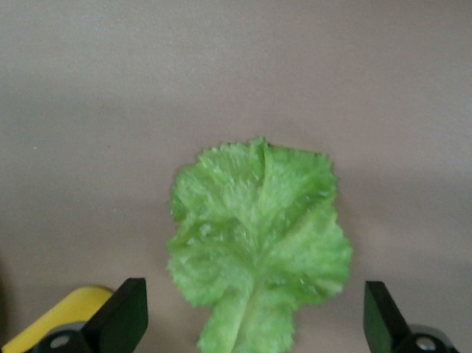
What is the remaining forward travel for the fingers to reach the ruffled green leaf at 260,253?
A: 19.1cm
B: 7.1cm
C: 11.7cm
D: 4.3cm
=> B
